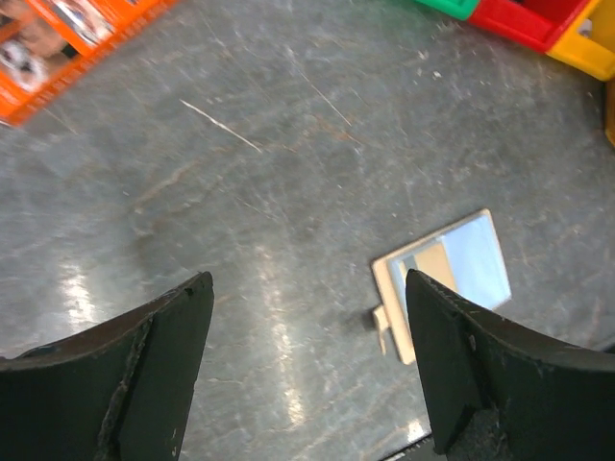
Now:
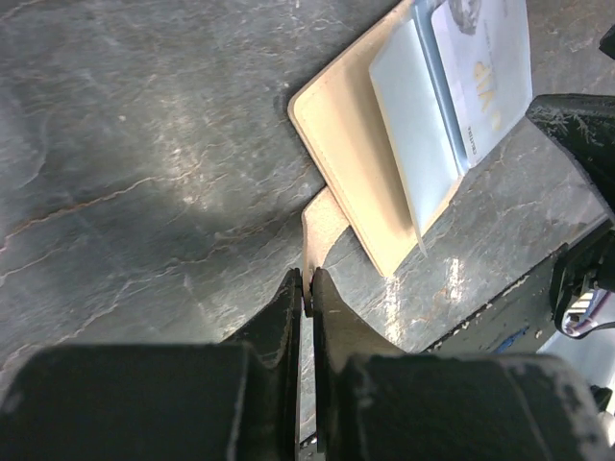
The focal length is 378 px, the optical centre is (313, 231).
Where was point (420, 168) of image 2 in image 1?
hidden
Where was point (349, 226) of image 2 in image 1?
[388, 328]
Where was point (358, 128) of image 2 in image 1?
[388, 280]
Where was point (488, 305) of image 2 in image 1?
hidden
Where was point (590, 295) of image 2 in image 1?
out of view
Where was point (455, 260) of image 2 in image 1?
hidden
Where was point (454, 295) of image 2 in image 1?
hidden
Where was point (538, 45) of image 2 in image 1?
[499, 226]
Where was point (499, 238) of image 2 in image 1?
hidden
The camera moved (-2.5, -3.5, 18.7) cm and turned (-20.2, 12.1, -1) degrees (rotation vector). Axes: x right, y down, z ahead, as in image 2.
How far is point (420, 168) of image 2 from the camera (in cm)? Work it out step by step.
Same point in image 1: hidden, so can't triangulate
Depth ≈ 18.6 cm
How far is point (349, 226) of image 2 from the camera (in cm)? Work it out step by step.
Same point in image 1: (388, 328)
Lens distortion: small
Corrected for the turn = (388, 328) rotated by (20.2, -12.1, 1) degrees = (305, 192)
Disparity in x = 305 − 349 = -44 px
Pixels from centre = 305 − 313 = -8 px
Depth = (focal length × move right − pixels from centre × move ahead) / disparity = (378 × (-2.5) − (-8) × 18.7) / (-44) = (-945 − (-149.6)) / (-44) = -795.4 / (-44) = 18.1 cm
